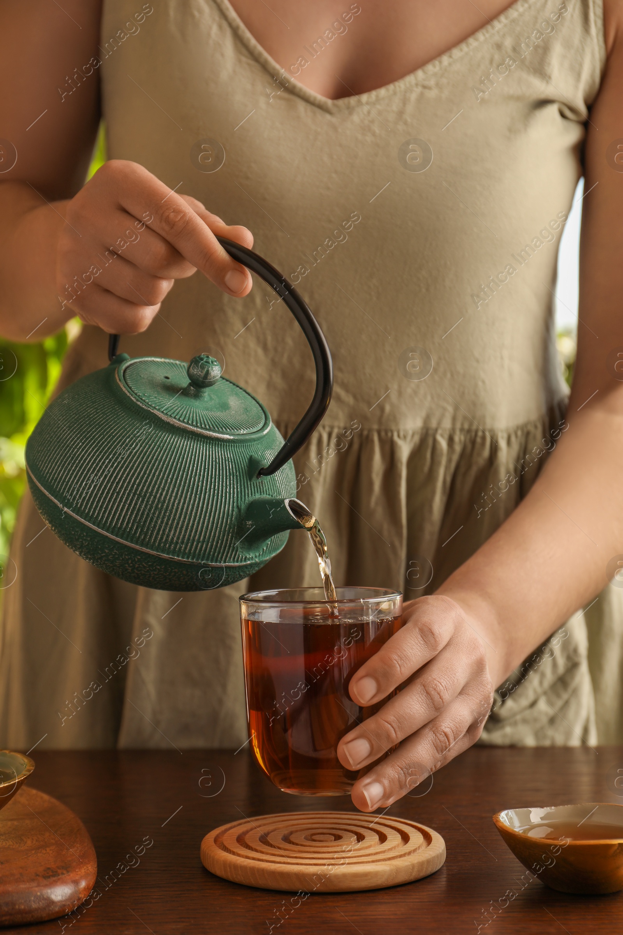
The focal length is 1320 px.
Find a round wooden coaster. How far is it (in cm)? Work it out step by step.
Position in the image: (322, 851)
Edge pixels: (201, 851), (444, 851)
Size in the image = 444 - 201 = 243 px
Real size ≈ 11.6 cm
Depth = focal length · real size / size in the image = 1320 · 11.6 / 243 = 63.0 cm
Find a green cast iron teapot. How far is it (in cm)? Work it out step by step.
Position in the image: (175, 462)
Edge pixels: (57, 535), (331, 367)
Size in the image = √((331 - 57)² + (535 - 367)²) = 321 px
Real size ≈ 16.4 cm
Depth = focal length · real size / size in the image = 1320 · 16.4 / 321 = 67.4 cm
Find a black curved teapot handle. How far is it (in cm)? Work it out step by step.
Position in the image: (310, 337)
Edge pixels: (232, 240), (312, 431)
Size in the image = √((312 - 232)² + (431 - 240)²) = 207 px
Real size ≈ 10.3 cm
Depth = focal length · real size / size in the image = 1320 · 10.3 / 207 = 65.7 cm
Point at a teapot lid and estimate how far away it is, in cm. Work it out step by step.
Position in the image: (191, 395)
Edge pixels: (113, 361), (268, 424)
Size in the image = √((268 - 113)² + (424 - 361)²) = 167 px
Real size ≈ 8.8 cm
Depth = focal length · real size / size in the image = 1320 · 8.8 / 167 = 69.6 cm
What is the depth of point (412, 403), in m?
0.91
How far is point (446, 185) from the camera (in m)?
0.88
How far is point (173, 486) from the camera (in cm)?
66.0
